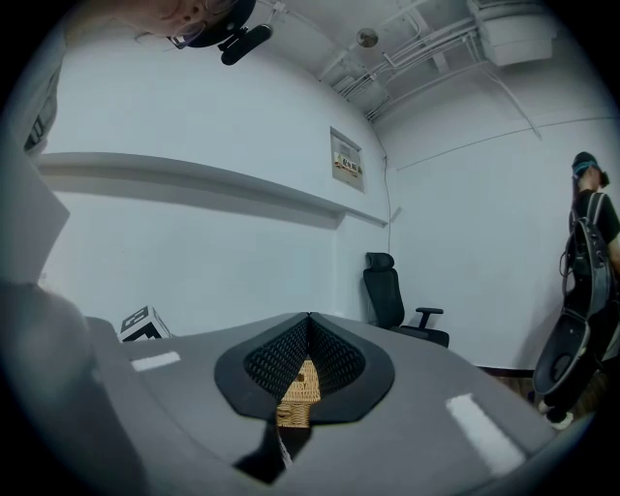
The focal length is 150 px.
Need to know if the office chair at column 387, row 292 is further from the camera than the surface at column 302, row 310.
yes
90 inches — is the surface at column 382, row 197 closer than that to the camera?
yes
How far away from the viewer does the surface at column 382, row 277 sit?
44.0 inches
